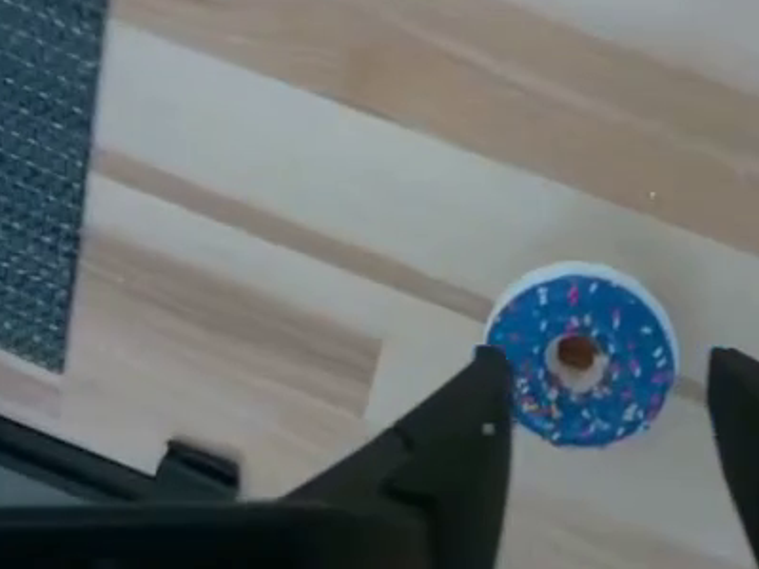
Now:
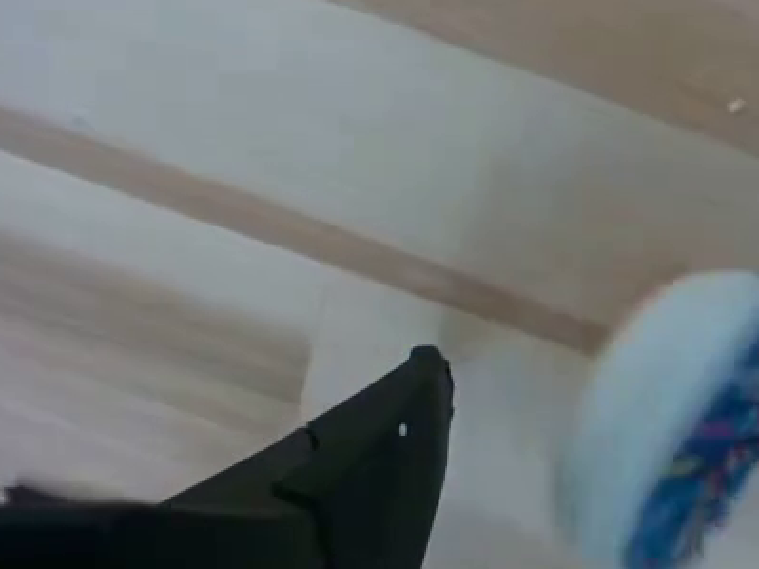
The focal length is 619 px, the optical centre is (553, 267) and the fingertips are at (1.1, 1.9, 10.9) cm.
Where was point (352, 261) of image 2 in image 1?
[399, 283]
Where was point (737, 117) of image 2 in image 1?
[656, 201]
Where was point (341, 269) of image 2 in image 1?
[393, 288]
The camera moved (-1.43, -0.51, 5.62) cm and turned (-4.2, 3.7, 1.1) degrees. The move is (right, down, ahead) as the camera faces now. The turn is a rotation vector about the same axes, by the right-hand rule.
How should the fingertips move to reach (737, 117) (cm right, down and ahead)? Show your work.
In image 1: (656, 201)
Lens distortion: small
Without the rotation = (656, 201) rotated by (4.2, -3.7, -1.1) degrees = (614, 154)
Parallax in x = 614 - 737 = -123 px
Pixels from centre = 614 - 553 = 61 px
Depth = (focal length * move right - pixels from centre * move ahead) / parallax = (619 * (-1.43) - 61 * 5.62) / (-123) = (-885.17 - 342.82) / (-123) = -1227.99 / (-123) = 10.0 cm
Right of the camera = (x - centre x) * depth / focal length = (737 - 553) * 10.0 / 619 = 3.0 cm
Down from the camera = (y - centre y) * depth / focal length = (117 - 267) * 10.0 / 619 = -2.4 cm
From the fingertips = (right, down, depth) - fingertips = (3.0, -2.4, 10.0) - (1.1, 1.9, 10.9) = (1.9, -4.3, -0.9) cm
Is that point where the fingertips would close? no
